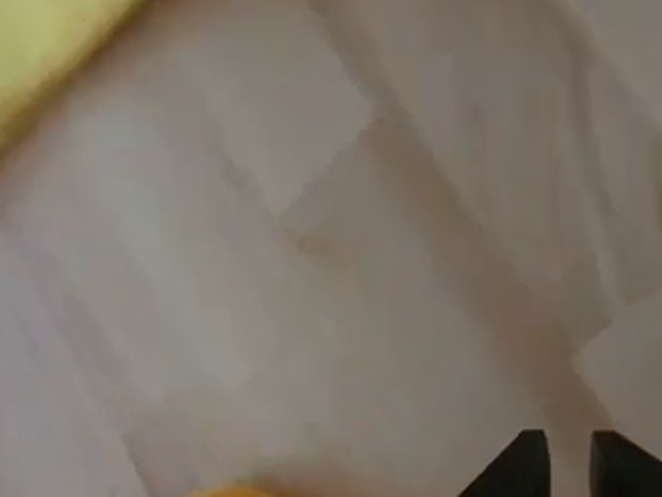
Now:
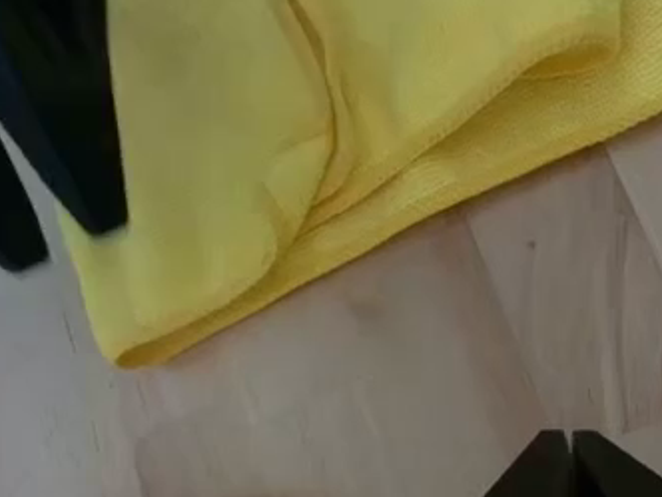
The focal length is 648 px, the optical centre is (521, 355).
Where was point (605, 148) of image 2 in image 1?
out of view
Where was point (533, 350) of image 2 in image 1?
[504, 236]
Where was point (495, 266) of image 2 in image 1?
[440, 148]
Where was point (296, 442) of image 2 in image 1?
[278, 400]
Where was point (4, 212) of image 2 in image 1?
moved
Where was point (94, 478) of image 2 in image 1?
[97, 481]
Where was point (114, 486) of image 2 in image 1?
[118, 485]
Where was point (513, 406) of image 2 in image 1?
[497, 307]
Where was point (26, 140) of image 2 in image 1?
moved
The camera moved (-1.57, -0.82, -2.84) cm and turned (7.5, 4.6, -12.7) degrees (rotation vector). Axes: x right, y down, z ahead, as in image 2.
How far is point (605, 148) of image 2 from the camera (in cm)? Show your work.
Match in image 1: out of view, so can't triangulate
Depth by eye ≈ 18.4 cm
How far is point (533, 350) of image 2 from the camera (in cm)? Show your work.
Match in image 1: (504, 236)
Lens distortion: small
With the camera's turn undone = (504, 236) rotated by (-7.5, -4.6, 12.7) degrees = (470, 315)
Disparity in x = 470 − 533 = -63 px
Pixels from centre = 470 − 521 = -51 px
Depth = (focal length × move right − pixels from centre × move ahead) ÷ disparity = (648 × (-1.57) − (-51) × (-2.84)) ÷ (-63) = (-1017.36 − 144.84) ÷ (-63) = -1162.2 ÷ (-63) = 18.4 cm
